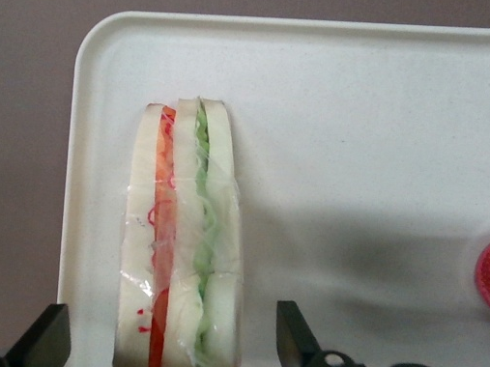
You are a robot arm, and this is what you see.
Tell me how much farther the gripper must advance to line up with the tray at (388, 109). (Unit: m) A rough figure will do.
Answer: 0.05
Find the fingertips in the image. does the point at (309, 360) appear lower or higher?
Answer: lower
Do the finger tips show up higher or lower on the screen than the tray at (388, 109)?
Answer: lower
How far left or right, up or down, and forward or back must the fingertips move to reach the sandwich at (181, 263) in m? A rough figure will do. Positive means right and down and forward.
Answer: [+0.01, -0.02, -0.02]
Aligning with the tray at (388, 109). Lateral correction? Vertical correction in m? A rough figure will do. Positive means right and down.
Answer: [+0.11, -0.08]
